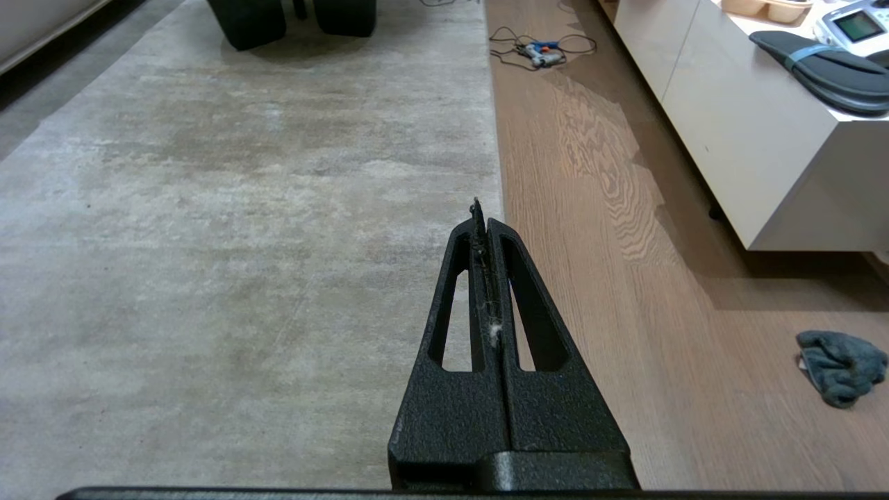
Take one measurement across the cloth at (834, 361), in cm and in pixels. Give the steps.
Physical span ≈ 11.4 cm
Opposite edges: (810, 381), (863, 339)
Span in pixels = √((863 - 810)² + (381 - 339)²) = 68 px
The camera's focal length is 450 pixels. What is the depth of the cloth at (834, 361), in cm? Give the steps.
Depth = focal length · physical span / span in pixels = 450 · 11.4 / 68 = 75.4 cm
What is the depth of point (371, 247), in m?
1.05
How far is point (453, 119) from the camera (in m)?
1.41
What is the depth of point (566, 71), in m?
1.62
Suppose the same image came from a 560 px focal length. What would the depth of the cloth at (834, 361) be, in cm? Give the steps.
Depth = focal length · physical span / span in pixels = 560 · 11.4 / 68 = 93.9 cm
